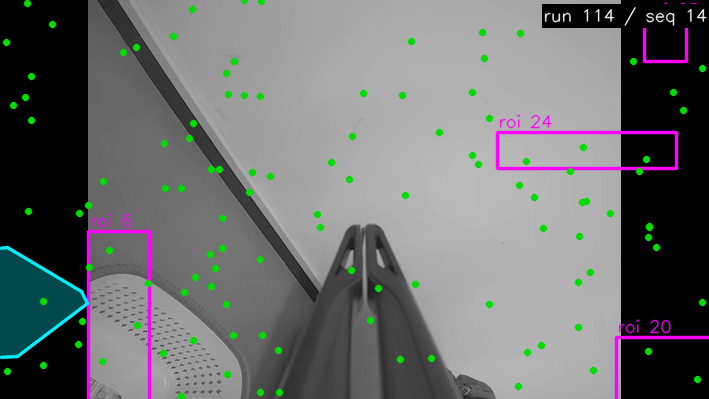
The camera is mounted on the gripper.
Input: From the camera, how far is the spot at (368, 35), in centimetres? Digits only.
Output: 48
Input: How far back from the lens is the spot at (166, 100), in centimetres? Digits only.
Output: 59
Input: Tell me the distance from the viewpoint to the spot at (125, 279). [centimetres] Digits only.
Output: 32
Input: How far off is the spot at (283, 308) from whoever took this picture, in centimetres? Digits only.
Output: 76
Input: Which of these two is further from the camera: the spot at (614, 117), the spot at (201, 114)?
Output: spot at (201, 114)
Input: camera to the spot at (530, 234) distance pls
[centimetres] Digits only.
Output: 65
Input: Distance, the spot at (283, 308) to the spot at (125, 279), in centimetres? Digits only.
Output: 50
